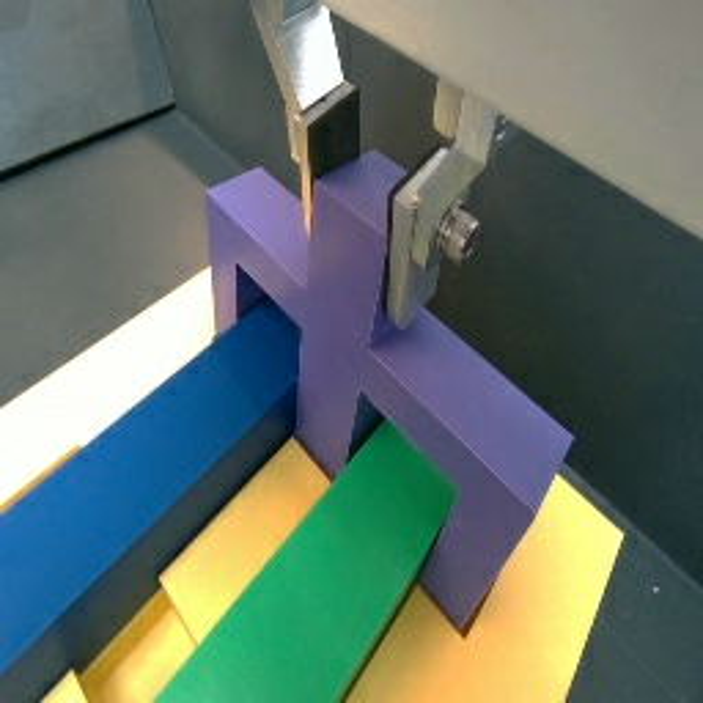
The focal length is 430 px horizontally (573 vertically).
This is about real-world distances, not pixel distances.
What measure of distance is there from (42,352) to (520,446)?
0.29m

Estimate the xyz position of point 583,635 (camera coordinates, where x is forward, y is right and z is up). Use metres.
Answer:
(0.167, 0.094, -0.084)

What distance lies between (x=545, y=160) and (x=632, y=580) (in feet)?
0.60

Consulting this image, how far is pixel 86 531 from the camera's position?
0.14 meters

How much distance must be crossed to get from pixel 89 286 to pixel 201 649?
249mm

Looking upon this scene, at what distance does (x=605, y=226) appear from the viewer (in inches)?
9.01

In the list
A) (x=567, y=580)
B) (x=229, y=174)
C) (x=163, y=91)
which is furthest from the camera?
(x=163, y=91)

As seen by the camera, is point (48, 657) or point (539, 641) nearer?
point (48, 657)

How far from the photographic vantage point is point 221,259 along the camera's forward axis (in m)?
0.19

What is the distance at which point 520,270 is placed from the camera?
0.26 meters

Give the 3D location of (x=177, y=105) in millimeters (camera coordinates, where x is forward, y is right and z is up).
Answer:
(443, -174, 192)

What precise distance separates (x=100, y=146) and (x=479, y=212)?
1.131 feet

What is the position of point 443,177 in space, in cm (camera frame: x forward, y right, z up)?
(10.4, 2.4, 3.2)

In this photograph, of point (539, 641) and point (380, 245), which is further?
point (539, 641)

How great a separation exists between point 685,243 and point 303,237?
7.38 inches

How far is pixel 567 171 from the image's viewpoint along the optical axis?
0.23 metres

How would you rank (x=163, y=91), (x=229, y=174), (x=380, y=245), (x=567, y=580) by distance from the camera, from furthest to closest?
(x=163, y=91) → (x=229, y=174) → (x=567, y=580) → (x=380, y=245)

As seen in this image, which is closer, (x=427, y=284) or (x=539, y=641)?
(x=427, y=284)

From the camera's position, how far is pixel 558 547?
18.5 centimetres

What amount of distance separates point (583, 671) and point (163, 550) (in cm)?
20.3

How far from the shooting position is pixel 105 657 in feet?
0.53

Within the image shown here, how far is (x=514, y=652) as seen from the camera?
0.530 feet

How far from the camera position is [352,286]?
137 millimetres
